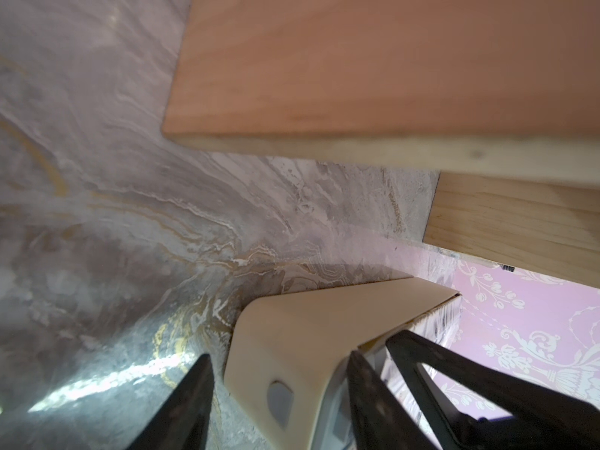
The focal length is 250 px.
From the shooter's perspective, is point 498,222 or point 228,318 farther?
point 498,222

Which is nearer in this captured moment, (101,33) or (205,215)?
(101,33)

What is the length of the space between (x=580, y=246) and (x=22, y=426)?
45.2 centimetres

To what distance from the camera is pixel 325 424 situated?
0.098 metres

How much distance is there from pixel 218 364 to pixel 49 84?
126mm

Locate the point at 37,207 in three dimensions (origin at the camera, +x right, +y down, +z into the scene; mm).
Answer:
(-74, -5, 65)

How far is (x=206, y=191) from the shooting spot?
0.104 meters

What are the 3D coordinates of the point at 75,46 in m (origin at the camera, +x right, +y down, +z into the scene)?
(-0.062, -0.046, 0.065)

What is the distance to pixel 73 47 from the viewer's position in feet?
0.211

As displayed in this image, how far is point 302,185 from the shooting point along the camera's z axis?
153 mm

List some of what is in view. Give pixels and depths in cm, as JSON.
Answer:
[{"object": "plastic wrap box", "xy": [298, 336], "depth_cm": 11.3}]

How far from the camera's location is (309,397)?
3.79 inches

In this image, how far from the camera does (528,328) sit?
2.251 feet

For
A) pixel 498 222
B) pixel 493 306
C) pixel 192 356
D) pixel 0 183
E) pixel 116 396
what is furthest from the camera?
pixel 493 306

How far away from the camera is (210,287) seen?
11.6 centimetres

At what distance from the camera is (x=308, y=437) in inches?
3.75

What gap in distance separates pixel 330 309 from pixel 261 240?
2.20 inches

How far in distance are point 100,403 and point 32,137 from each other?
0.088 meters
